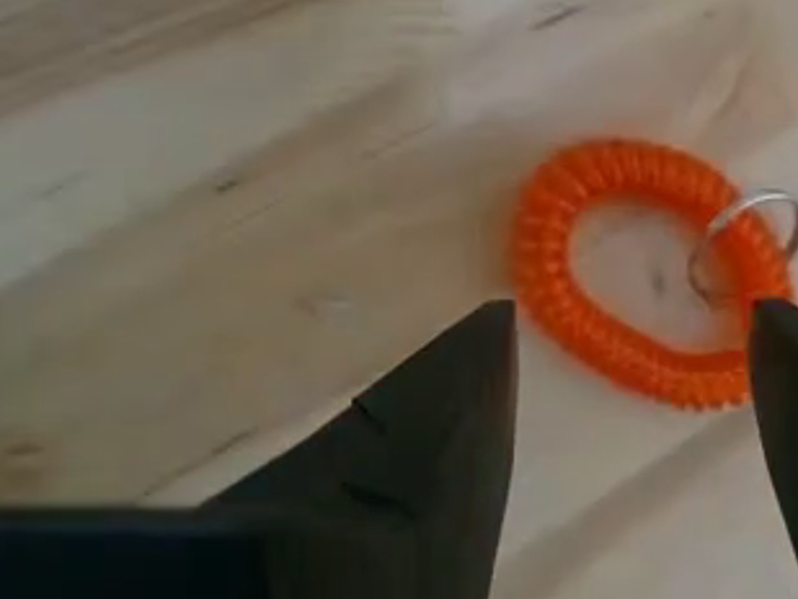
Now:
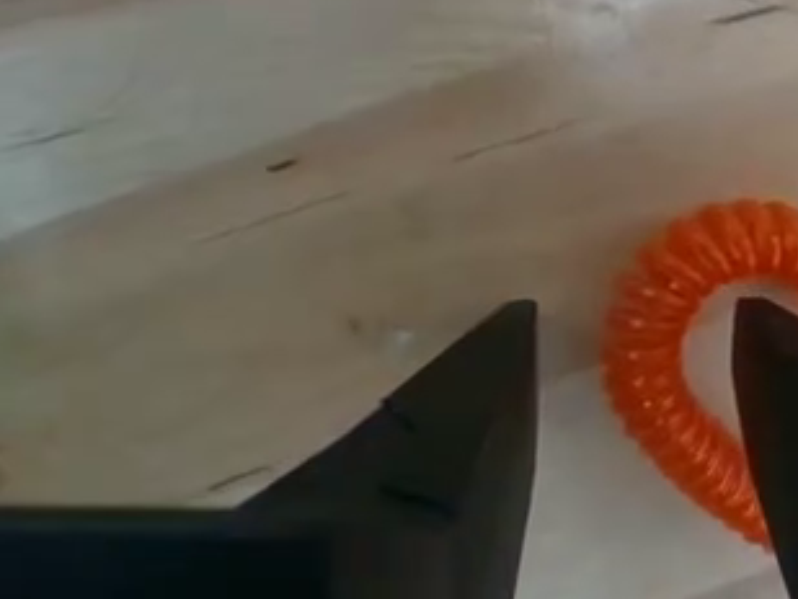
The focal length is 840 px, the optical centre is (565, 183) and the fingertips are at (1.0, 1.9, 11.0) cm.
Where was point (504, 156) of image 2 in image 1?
[401, 149]
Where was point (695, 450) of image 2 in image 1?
[597, 337]
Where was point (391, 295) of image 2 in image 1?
[328, 274]
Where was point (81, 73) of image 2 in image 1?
[62, 141]
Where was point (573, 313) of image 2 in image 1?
[478, 257]
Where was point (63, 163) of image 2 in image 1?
[59, 210]
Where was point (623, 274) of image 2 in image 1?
[513, 215]
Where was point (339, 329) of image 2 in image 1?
[290, 309]
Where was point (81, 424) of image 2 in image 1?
[99, 417]
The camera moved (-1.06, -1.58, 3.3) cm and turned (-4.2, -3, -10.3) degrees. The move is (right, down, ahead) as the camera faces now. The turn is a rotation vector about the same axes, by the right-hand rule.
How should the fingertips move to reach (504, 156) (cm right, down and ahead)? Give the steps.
Match in image 1: (401, 149)
Lens distortion: small
Without the rotation = (401, 149) rotated by (4.2, 3, 10.3) degrees = (459, 63)
Parallax in y = 63 - 156 = -93 px
Pixels from centre = 63 - 183 = -120 px
Depth = (focal length · move down - pixels from centre · move ahead) / parallax = (840 · (-1.58) - (-120) · 3.3) / (-93) = (-1327.2 - (-396)) / (-93) = -931.2 / (-93) = 10.0 cm
Right of the camera = (x - centre x) · depth / focal length = (504 - 565) · 10.0 / 840 = -0.7 cm
Down from the camera = (y - centre y) · depth / focal length = (156 - 183) · 10.0 / 840 = -0.3 cm
Offset = (right, down, depth) - fingertips = (-0.7, -0.3, 10.0) - (1.0, 1.9, 11.0) = (-1.7, -2.2, -1.0) cm
Would the fingertips close on that exact spot? no
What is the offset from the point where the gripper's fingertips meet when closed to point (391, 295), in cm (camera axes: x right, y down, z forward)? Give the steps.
Match in image 1: (328, 274)
Lens distortion: small
Without the rotation = (328, 274) rotated by (4.2, 3, 10.3) degrees = (369, 172)
Parallax in y = 172 - 295 = -123 px
Pixels from centre = 172 - 183 = -11 px
Depth = (focal length · move down - pixels from centre · move ahead) / parallax = (840 · (-1.58) - (-11) · 3.3) / (-123) = (-1327.2 - (-36.3)) / (-123) = -1290.9 / (-123) = 10.5 cm
Right of the camera = (x - centre x) · depth / focal length = (391 - 565) · 10.5 / 840 = -2.2 cm
Down from the camera = (y - centre y) · depth / focal length = (295 - 183) · 10.5 / 840 = 1.4 cm
Offset = (right, down, depth) - fingertips = (-2.2, 1.4, 10.5) - (1.0, 1.9, 11.0) = (-3.2, -0.5, -0.5) cm
Would the fingertips close on that exact spot? maybe
